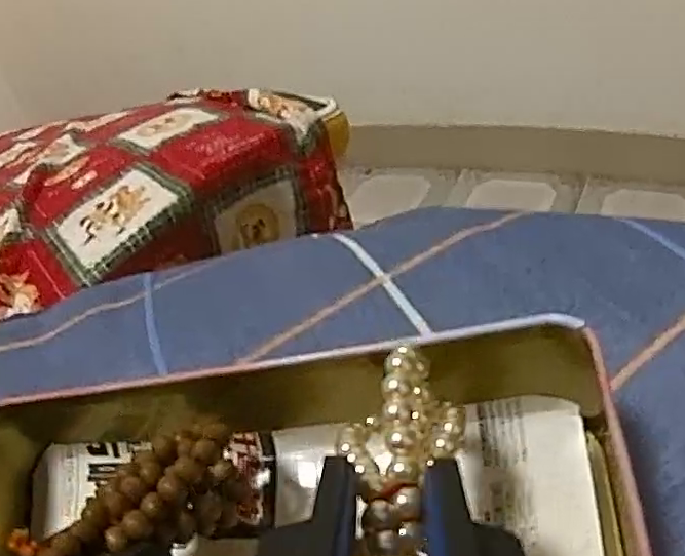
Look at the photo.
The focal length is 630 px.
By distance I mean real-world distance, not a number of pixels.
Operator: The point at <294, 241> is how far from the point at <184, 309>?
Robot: Just about 6.0 cm.
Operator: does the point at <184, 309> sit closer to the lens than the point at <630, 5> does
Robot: yes
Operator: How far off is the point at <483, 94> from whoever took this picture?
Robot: Roughly 130.0 cm.
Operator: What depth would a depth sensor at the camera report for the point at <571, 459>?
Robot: The point at <571, 459> sits about 16.1 cm away.
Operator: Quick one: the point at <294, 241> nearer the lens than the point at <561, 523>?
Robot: no
